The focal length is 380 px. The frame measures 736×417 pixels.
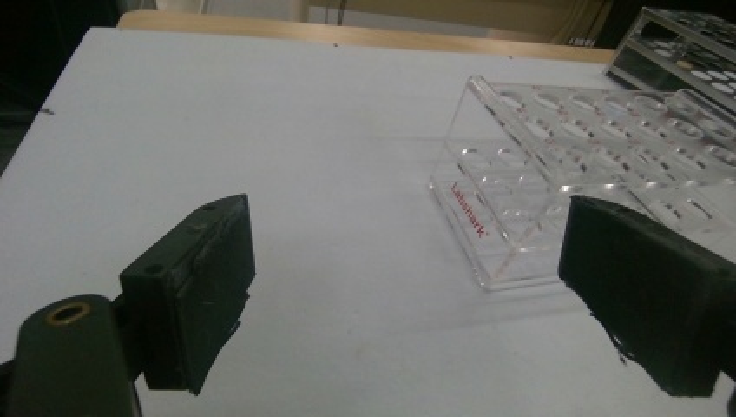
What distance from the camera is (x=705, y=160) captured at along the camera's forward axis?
179 mm

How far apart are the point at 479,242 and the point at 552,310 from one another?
4.8 centimetres

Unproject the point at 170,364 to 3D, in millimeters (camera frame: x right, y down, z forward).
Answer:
(-35, 27, 66)

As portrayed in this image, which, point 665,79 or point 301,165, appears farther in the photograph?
point 665,79

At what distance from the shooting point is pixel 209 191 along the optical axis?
0.201 m

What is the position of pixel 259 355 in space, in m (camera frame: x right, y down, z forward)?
(-0.042, 0.057, 0.146)

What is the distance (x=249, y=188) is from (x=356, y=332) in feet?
0.329

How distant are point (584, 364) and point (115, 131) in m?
0.277

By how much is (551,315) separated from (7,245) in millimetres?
246

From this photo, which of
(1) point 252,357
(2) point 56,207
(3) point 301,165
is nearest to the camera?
(1) point 252,357

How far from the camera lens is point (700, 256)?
6.7cm

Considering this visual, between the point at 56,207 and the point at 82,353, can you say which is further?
the point at 56,207

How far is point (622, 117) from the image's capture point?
0.636ft

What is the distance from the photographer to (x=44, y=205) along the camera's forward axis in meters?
0.176

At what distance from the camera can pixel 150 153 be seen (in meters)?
0.212

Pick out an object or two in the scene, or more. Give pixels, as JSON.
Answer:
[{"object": "clear plastic rack", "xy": [599, 174]}]

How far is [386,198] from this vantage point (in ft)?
0.727

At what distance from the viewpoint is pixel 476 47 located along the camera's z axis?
18.94 inches
